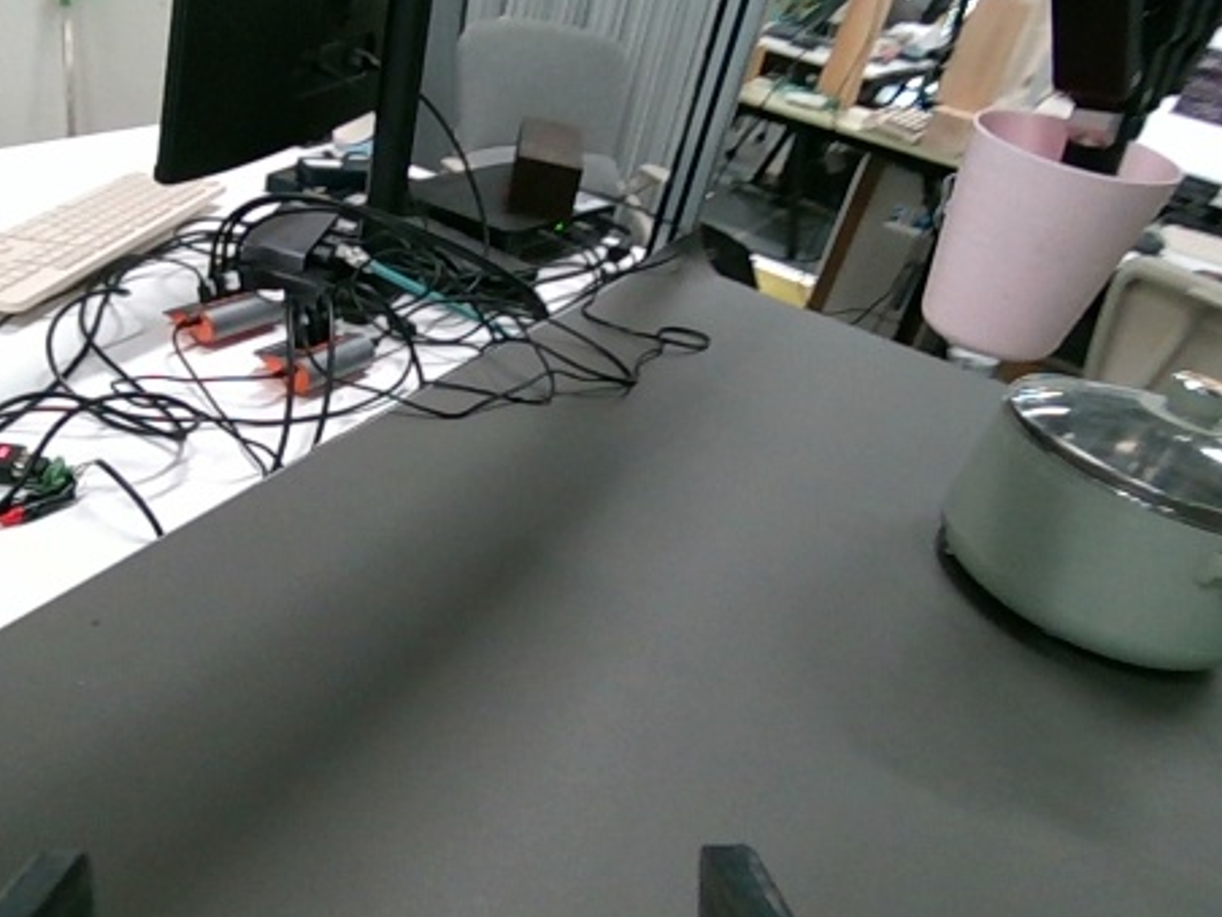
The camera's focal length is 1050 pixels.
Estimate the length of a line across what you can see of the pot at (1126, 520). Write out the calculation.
Actual size ≈ 20.7 cm
Opposite edges: (1132, 390), (1132, 661)
Size in pixels = 661 - 390 = 271 px
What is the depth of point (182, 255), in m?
1.083
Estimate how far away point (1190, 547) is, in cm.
70.5
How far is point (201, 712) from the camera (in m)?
0.567
